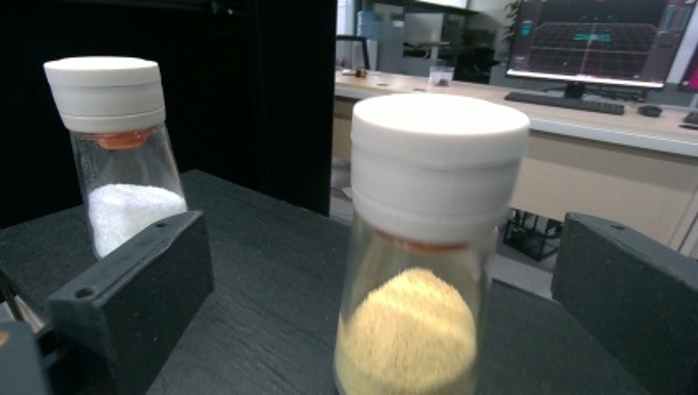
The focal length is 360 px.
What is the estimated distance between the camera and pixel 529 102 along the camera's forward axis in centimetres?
150.6

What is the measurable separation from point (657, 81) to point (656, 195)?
57.1 centimetres

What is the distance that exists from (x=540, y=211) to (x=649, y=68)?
73.1cm

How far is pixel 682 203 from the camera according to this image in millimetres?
1150

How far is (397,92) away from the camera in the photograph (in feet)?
5.56

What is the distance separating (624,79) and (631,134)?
0.50 m

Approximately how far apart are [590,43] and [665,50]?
0.843 ft

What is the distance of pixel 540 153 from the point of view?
4.491 feet

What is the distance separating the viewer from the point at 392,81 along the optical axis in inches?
78.25

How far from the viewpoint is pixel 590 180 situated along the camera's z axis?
4.246 ft

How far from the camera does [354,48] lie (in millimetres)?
2921

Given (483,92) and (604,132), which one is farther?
(483,92)

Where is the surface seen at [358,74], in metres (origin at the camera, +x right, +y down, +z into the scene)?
(0.056, -0.715, 2.090)

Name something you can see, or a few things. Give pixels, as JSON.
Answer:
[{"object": "white jar", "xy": [124, 157]}, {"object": "glass", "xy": [412, 329]}, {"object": "lid", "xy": [440, 157]}]

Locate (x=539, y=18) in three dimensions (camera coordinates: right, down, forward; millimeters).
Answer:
(857, -802, 1597)

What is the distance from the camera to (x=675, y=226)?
1181 mm
